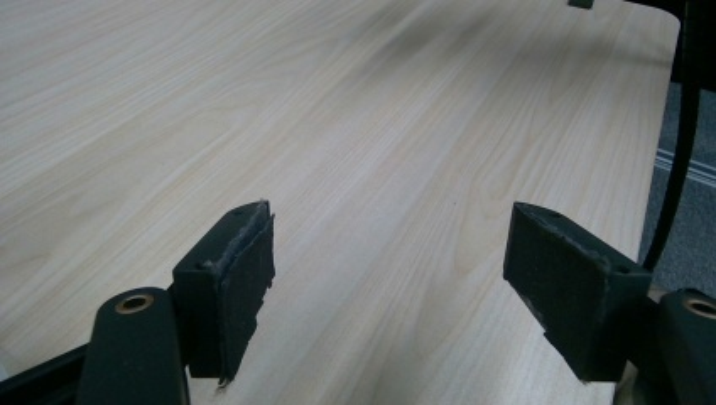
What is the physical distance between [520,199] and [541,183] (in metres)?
0.019

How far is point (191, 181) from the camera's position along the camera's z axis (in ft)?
0.659

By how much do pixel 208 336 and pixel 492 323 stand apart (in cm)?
12.2

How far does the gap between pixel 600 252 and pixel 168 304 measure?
8.3cm

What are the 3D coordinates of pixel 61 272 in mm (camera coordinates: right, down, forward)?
(-135, 33, 166)

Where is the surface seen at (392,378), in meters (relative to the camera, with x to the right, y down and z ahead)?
(0.014, 0.068, 0.139)

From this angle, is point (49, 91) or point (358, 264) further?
point (49, 91)

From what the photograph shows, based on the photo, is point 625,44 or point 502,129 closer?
point 502,129

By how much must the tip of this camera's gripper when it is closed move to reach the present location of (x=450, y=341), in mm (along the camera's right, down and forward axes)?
(27, 50, 35)

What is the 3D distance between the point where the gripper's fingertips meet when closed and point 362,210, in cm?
7.7

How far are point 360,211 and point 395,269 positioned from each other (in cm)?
3.7

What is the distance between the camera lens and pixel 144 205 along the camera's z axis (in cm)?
19.1

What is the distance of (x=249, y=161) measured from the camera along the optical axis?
211 mm

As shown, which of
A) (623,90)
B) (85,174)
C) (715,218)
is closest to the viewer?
(85,174)

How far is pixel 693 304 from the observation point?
6.4 cm

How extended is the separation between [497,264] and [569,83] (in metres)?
0.171

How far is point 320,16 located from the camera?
0.321m

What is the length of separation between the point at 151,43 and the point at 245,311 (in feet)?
0.973

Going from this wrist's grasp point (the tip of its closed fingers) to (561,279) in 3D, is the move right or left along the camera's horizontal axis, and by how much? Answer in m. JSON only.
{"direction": "right", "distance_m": 0.034}

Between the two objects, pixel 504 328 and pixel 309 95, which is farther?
pixel 309 95

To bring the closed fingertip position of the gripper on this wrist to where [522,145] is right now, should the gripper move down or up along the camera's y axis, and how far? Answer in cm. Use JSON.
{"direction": "up", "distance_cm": 4.0}

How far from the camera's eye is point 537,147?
0.220 m

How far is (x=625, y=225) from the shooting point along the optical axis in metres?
0.184

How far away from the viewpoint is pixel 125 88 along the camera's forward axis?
0.253m

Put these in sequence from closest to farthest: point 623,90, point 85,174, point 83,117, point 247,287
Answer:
point 247,287, point 85,174, point 83,117, point 623,90

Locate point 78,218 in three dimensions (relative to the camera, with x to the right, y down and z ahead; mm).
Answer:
(-142, 9, 185)

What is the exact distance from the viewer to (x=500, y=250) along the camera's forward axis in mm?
174
